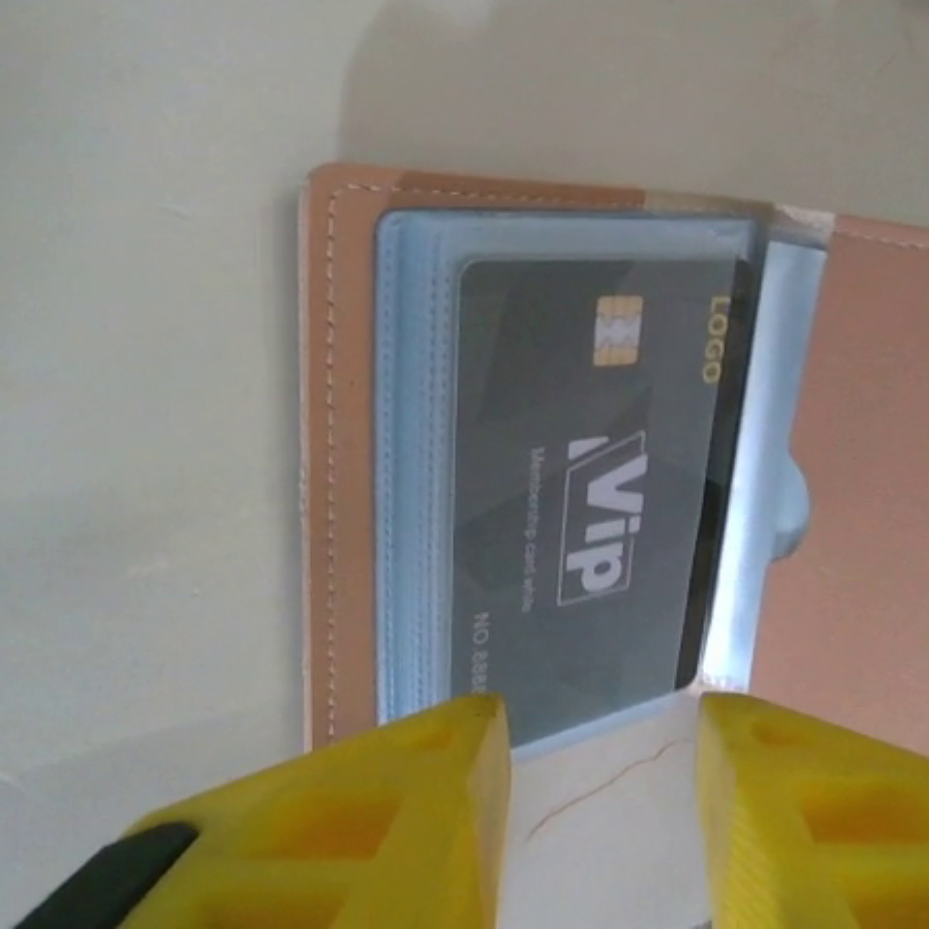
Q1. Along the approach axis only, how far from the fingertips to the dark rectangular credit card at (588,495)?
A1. around 0.047 m

